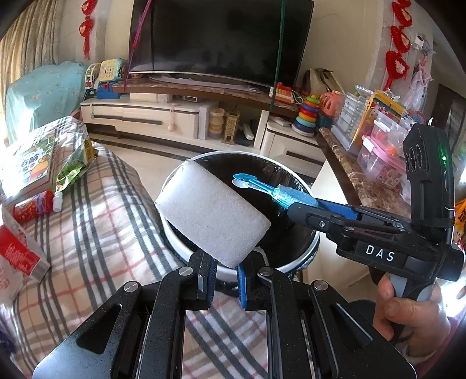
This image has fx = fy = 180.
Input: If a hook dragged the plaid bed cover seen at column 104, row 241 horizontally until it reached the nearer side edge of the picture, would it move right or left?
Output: left
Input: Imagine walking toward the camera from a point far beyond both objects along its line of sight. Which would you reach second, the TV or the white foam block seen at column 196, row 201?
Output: the white foam block
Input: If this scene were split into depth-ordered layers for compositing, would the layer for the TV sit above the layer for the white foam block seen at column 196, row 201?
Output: no
